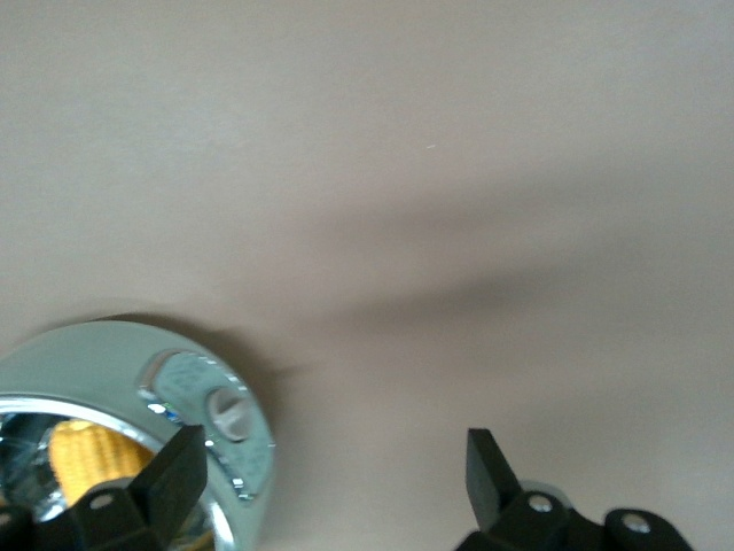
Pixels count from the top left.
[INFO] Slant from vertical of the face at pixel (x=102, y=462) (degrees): 85°
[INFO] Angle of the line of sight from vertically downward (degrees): 14°
